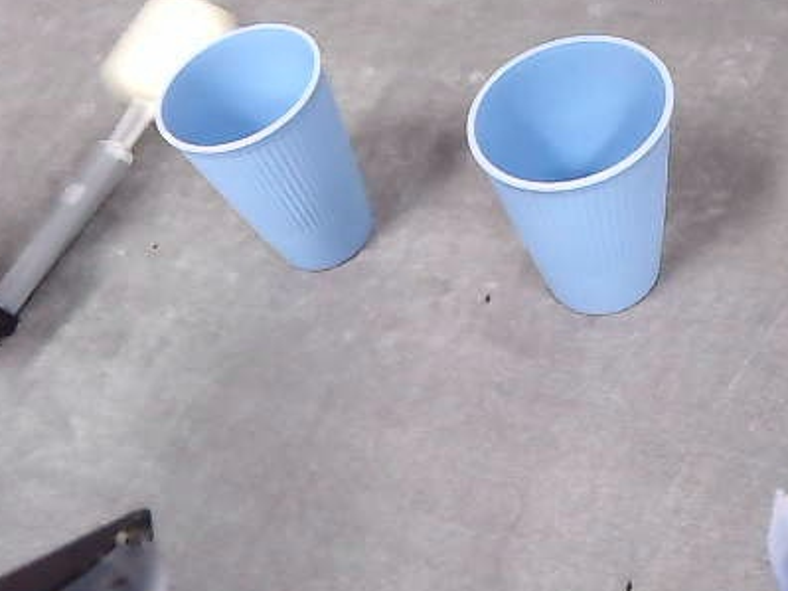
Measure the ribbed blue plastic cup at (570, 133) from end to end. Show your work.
Real size ≈ 11.9 cm
Endpoints: (570, 38), (570, 307)
Apparent size = 307 - 38 = 269 px
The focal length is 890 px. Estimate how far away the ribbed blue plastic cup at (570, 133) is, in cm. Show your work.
Distance from the camera = focal length × real size / apparent size = 890 × 11.9 / 269 = 39.4 cm
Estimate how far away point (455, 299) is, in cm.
45.3
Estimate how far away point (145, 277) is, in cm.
51.6
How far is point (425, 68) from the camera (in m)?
0.549
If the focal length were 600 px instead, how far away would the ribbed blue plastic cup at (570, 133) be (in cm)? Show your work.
Distance from the camera = focal length × real size / apparent size = 600 × 11.9 / 269 = 26.5 cm
